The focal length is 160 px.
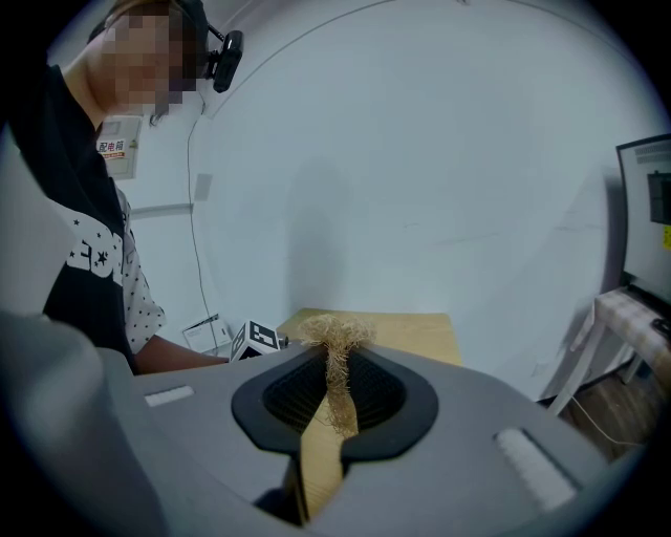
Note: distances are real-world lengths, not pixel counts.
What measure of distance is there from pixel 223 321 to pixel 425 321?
1.285 meters

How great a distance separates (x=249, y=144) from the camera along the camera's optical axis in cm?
61.9

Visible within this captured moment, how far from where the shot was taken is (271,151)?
0.579 metres

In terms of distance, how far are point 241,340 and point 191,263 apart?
3.381 feet

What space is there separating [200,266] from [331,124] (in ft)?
3.798

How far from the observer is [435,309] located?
476 millimetres

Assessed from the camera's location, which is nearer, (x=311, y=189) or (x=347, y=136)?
(x=347, y=136)

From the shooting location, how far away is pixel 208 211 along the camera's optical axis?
2.982 ft

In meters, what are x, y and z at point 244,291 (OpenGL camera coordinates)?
(-0.583, -0.161, -0.899)

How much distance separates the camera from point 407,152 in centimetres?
39.1

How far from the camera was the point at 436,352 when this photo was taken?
0.323 metres

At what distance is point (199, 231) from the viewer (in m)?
0.961

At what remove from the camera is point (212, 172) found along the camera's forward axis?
2.621ft

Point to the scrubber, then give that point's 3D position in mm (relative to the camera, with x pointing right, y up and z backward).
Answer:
(337,352), at (-1, -60, -101)

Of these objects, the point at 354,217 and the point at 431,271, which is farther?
the point at 354,217

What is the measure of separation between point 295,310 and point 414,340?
55.6 cm

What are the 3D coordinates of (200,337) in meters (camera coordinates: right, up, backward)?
(-0.946, -0.496, -0.831)

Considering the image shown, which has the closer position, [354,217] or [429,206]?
[429,206]
